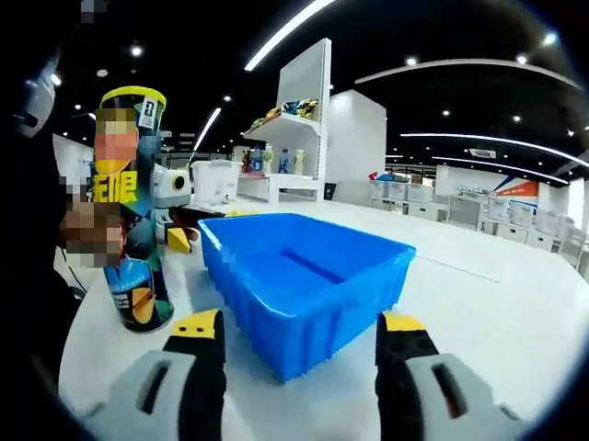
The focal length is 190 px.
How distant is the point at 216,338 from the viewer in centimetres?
7.6

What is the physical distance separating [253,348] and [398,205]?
2.674 metres

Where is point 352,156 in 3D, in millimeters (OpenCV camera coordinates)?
(740, -998, 2837)

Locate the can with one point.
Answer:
(129, 211)

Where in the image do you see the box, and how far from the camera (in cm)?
(304, 276), 27.0 cm

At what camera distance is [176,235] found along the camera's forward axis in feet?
0.749

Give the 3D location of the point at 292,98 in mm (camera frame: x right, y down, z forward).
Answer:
(-104, -1049, 1427)

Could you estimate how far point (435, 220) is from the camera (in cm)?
191.9

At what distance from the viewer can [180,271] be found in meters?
0.241

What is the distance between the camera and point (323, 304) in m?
0.094

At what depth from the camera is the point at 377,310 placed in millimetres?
159

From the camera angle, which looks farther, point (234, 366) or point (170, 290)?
point (170, 290)

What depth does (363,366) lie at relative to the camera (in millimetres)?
117

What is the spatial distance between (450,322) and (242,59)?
351.9 cm

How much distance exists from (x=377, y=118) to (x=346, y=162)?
1315mm

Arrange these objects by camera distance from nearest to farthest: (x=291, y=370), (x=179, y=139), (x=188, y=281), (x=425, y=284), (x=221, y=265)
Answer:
1. (x=291, y=370)
2. (x=221, y=265)
3. (x=188, y=281)
4. (x=425, y=284)
5. (x=179, y=139)

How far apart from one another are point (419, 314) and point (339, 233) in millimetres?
150

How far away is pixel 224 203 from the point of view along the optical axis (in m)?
0.973

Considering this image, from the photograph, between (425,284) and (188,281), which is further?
(425,284)
